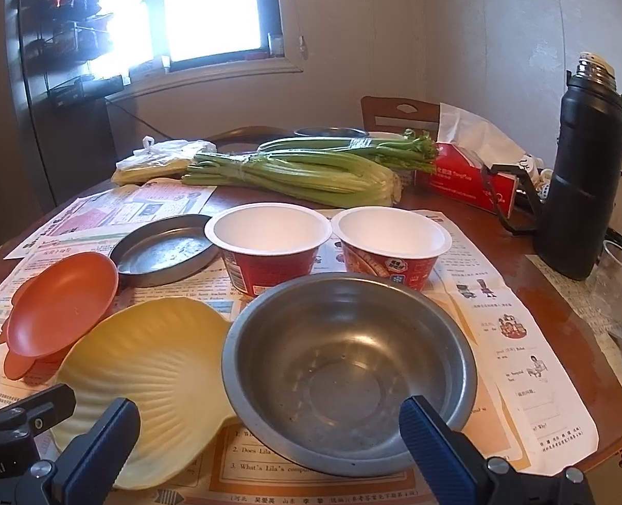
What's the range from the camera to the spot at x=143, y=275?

271 millimeters.

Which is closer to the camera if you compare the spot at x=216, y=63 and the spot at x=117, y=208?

The spot at x=117, y=208.

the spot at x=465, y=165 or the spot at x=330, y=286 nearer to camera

The spot at x=330, y=286.

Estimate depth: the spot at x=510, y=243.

386 millimeters.

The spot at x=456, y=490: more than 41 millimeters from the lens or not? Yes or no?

Yes.

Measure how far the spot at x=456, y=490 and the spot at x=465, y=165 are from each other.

502 millimeters.

